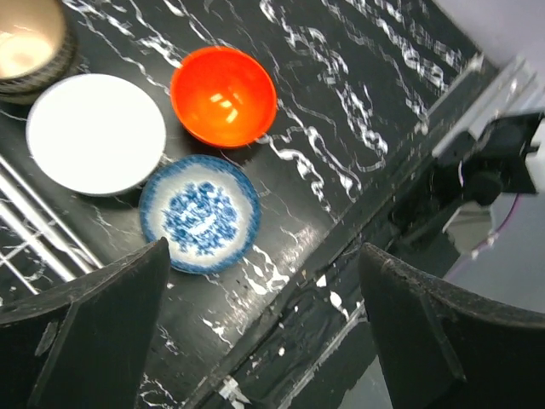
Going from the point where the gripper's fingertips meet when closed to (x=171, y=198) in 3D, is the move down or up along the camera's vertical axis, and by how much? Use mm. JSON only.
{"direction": "up", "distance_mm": 27}

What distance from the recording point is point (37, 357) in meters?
0.064

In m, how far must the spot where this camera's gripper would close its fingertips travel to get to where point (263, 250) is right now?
0.249

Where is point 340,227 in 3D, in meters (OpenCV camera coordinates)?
(0.094, 0.027, 0.427)

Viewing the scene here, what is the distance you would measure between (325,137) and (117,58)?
0.273 metres

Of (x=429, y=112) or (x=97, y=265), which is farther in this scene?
(x=429, y=112)

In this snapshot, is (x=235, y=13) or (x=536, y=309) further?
(x=536, y=309)

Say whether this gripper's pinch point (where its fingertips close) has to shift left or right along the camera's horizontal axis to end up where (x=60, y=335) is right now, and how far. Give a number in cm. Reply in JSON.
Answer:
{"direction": "left", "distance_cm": 4.3}

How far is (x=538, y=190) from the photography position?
340 mm

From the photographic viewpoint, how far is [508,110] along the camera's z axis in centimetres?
53.3

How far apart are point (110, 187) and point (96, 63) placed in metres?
0.177

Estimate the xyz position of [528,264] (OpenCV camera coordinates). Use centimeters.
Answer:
(39.0, 8.6, 49.1)

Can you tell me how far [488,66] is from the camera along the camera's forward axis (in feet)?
1.770

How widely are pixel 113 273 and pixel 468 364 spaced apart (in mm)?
95

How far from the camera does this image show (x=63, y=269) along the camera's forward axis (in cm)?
34.0

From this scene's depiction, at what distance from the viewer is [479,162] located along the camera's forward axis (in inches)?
14.17

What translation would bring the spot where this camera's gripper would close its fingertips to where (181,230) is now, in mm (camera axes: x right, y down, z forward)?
(-90, 7, 215)

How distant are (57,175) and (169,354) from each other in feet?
0.689

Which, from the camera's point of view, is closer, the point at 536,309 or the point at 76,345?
the point at 76,345

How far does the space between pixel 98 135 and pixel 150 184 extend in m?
0.065

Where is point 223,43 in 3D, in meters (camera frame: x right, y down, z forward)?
(-0.055, -0.209, 0.427)

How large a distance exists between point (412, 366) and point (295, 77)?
415 mm

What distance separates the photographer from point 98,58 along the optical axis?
0.384 meters

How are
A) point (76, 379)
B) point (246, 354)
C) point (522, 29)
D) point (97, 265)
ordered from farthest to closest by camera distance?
point (522, 29)
point (246, 354)
point (97, 265)
point (76, 379)

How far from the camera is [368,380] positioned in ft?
1.316

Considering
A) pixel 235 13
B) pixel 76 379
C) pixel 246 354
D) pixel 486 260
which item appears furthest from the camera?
pixel 486 260

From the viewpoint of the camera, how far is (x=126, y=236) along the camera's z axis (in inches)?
14.19
